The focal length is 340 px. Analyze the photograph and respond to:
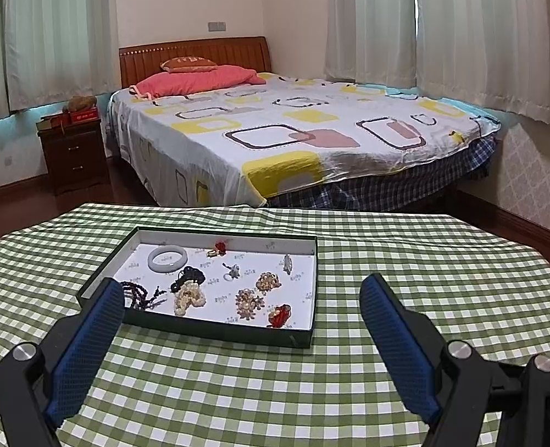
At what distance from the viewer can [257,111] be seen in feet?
4.48

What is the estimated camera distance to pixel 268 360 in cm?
37.8

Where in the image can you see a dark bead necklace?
[139, 293]

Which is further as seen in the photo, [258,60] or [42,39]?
[258,60]

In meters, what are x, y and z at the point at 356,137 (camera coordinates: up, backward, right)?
(0.267, -1.029, 0.263)

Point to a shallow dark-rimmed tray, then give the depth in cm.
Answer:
(196,327), 39.5 cm

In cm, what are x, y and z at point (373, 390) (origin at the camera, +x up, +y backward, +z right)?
(-18.6, -33.2, 11.3)

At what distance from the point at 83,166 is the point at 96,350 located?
2377mm

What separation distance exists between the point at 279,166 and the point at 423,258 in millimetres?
400

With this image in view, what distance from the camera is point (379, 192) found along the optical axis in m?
1.02

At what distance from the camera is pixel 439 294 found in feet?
1.51

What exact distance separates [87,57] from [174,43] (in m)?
0.73

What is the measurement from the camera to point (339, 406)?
1.045 feet

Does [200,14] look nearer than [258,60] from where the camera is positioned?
Yes

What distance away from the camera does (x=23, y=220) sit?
1687 millimetres

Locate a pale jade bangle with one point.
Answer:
[167, 257]

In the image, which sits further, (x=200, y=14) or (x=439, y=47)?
(x=200, y=14)

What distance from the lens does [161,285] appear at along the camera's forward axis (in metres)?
0.49

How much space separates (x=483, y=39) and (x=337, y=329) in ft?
5.19

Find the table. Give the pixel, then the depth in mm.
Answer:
[278, 421], 304 mm

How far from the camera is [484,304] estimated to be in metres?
0.43
